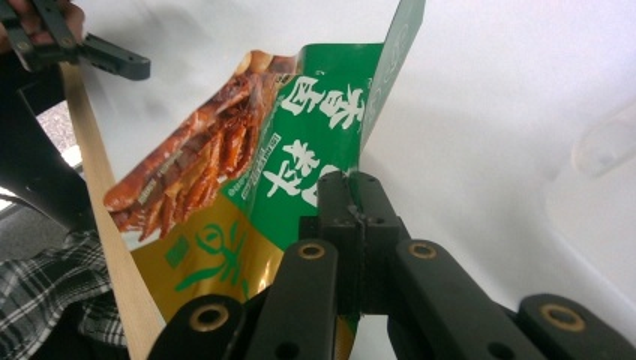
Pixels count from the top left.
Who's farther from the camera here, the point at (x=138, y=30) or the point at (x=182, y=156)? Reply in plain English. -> The point at (x=138, y=30) is deeper.
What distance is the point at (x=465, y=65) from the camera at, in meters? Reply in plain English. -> 0.223 meters from the camera.
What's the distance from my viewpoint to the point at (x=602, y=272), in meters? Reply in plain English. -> Close to 0.151 meters.
